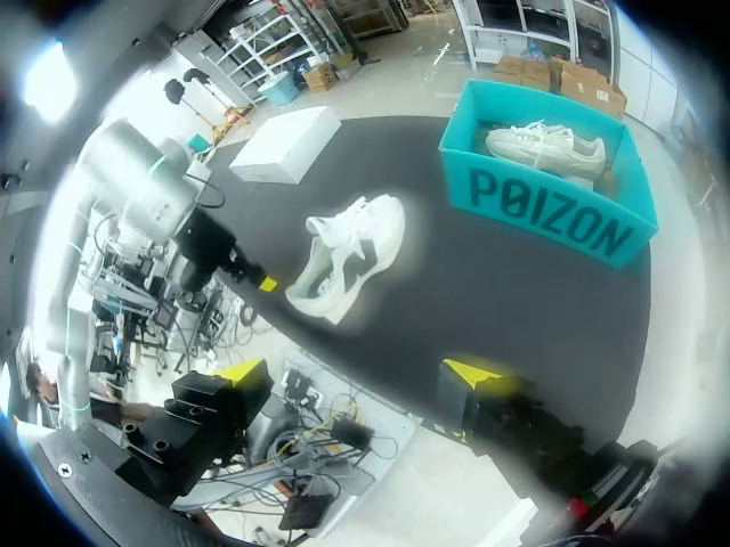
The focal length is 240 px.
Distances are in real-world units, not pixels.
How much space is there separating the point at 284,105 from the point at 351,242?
158.91 inches

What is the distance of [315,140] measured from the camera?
0.67 m

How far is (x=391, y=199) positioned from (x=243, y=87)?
5318mm

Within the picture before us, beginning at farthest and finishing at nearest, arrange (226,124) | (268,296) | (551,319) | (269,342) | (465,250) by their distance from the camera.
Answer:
(226,124), (269,342), (268,296), (465,250), (551,319)

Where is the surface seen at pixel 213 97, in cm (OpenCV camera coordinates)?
(-287.5, -358.9, 316.0)

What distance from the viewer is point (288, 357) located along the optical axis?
1.26 metres

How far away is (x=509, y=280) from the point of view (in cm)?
36.1

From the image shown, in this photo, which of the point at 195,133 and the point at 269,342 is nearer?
the point at 269,342

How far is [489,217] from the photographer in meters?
0.41

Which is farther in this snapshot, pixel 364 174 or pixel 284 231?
pixel 284 231

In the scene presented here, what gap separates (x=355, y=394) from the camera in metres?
1.04

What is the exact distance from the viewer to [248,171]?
2.497 feet

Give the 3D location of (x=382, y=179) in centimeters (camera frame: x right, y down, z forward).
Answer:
(6.2, -23.8, 55.6)

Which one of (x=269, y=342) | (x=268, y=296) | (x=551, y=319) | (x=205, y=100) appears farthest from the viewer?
(x=205, y=100)

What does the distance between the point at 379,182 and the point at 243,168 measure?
53.7 cm

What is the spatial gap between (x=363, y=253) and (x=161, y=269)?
344.9cm

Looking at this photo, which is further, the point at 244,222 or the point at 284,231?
the point at 244,222

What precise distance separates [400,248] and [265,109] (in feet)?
15.26

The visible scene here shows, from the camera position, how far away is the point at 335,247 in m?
0.42

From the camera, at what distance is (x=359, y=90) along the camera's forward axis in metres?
2.31

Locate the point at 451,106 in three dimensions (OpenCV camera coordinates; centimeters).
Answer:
(83.3, -151.5, 163.2)

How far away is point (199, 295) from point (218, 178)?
1340 mm

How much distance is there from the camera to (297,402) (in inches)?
43.62
